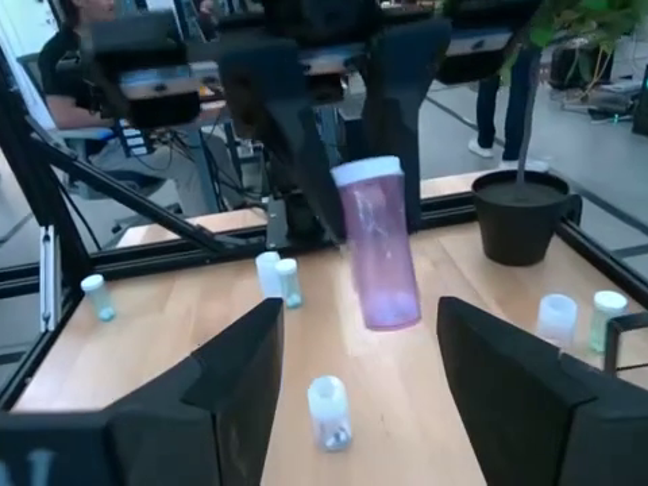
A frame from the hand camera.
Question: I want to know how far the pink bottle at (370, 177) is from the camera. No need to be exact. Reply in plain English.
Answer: 16 cm or so.

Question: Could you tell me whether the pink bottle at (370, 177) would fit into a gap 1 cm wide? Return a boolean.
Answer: false

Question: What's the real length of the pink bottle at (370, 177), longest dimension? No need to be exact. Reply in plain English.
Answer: It measures roughly 6 cm.

